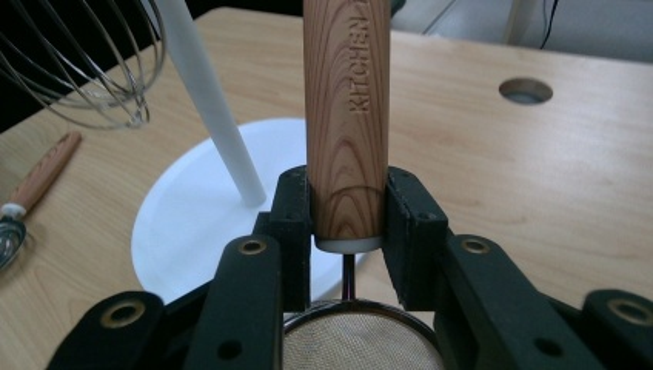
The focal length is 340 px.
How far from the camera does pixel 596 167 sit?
0.265 m

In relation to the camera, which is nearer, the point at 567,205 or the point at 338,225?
the point at 338,225

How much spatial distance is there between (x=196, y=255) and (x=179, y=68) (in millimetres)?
137

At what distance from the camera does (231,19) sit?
22.76 inches

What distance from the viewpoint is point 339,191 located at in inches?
3.67

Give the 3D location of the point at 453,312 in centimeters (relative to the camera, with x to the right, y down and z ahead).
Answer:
(2.8, 2.8, 7.3)

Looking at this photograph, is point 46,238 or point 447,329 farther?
point 46,238

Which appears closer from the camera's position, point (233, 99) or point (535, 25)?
point (233, 99)

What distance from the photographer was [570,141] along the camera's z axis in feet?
0.940

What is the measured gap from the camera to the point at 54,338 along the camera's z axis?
0.770 feet

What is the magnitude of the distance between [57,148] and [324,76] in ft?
1.323

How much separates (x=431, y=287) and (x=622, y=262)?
21.2cm

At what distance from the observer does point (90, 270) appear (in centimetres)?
26.8

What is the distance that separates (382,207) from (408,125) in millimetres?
251

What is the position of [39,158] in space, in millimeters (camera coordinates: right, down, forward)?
(-333, -31, 387)

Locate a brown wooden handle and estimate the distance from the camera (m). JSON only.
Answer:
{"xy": [347, 116], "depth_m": 0.090}

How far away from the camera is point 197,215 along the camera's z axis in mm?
279

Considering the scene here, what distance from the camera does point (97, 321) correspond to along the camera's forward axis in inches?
2.14
